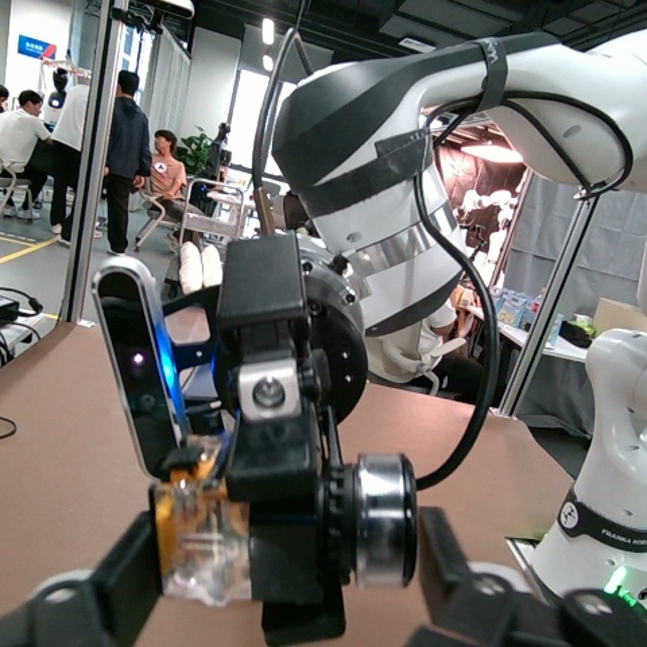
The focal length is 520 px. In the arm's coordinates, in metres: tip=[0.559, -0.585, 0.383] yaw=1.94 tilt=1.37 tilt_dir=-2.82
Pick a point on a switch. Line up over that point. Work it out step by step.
Switch: at (202, 539)
Where the gripper would land: (293, 526)
Error right in the picture ≈ -0.025 m
Error up in the picture ≈ -0.023 m
Picture right, in the arm's axes = (cos(yaw), sin(yaw)) = (cos(1.94), sin(1.94)) = (-0.361, 0.933)
Picture up, in the arm's axes = (-sin(yaw), cos(yaw)) = (-0.933, -0.361)
Move = error right · picture right + error up · picture up = -0.025 · (-0.361, 0.933) + (-0.023) · (-0.933, -0.361) = (0.030, -0.015) m
Target = tip + move = (0.559, -0.585) + (0.030, -0.015) = (0.589, -0.600) m
Distance to move = √(0.030² + (-0.015)²) = 0.034 m
Lined up before the move (within 0.02 m)? 0.034 ≥ 0.02, so no
